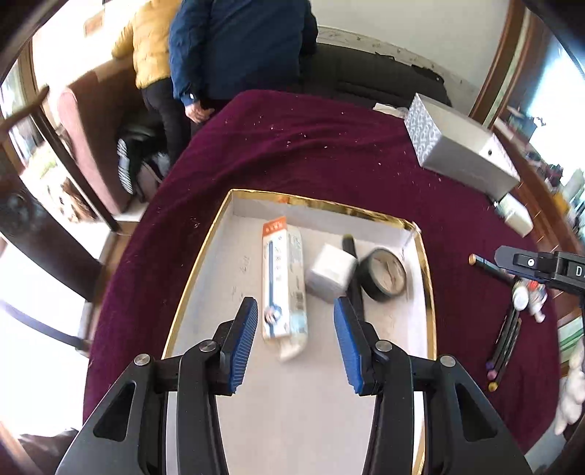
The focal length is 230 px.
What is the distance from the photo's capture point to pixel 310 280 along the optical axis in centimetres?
19.7

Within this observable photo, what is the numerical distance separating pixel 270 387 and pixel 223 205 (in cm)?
18.2

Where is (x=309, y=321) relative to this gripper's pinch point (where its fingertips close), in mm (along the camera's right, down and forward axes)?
(17, 38, 76)

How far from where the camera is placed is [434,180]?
37.4cm

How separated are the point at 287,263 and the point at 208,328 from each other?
98mm

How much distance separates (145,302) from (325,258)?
0.616ft

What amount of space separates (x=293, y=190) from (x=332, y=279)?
162 millimetres

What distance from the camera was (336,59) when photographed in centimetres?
96.5

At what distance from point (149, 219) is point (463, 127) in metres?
0.74

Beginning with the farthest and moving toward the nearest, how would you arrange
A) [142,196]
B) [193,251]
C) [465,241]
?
[142,196] > [465,241] > [193,251]

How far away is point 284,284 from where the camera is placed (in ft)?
0.66

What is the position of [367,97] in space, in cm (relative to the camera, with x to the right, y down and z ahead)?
(44.9, -88.5, 108.1)

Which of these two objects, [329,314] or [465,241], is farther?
[465,241]

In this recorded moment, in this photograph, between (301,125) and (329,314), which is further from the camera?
(301,125)

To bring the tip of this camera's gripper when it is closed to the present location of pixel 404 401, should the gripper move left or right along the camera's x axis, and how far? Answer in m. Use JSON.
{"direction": "right", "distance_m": 0.033}

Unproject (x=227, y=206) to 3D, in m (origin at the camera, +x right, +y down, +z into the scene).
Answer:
(-0.070, -0.041, 0.231)

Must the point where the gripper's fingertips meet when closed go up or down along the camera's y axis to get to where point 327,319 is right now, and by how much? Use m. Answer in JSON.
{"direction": "down", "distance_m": 0.038}

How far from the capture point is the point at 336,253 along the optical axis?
0.19 metres

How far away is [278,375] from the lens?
177 millimetres

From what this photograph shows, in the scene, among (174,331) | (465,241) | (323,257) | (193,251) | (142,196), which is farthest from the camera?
(142,196)

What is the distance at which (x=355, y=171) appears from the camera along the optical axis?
1.132 ft

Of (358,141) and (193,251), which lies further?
(358,141)

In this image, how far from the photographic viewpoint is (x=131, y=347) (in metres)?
0.16

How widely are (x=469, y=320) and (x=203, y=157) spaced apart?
46.1 cm

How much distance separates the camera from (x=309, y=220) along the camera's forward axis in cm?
24.9

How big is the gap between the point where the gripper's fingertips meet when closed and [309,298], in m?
0.09

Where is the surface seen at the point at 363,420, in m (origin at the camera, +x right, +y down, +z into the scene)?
(0.068, 0.167, 0.157)
